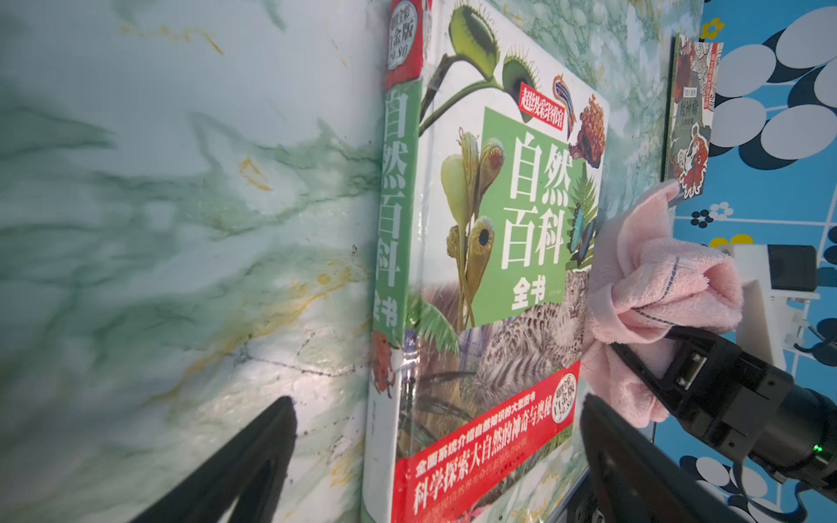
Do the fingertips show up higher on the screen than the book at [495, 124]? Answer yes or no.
No.
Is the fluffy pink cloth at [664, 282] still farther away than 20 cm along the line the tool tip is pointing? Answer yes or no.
No
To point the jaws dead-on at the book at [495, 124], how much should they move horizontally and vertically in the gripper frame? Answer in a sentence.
Go 3.1 cm right and 7.3 cm up.
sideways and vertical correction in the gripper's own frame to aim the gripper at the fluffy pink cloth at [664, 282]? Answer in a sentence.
You'd move 17.3 cm right and 3.4 cm down.
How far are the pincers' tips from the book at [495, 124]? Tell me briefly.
Estimated at 12.1 cm.
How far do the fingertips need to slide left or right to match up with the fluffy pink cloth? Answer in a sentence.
It's 17.3 cm right.
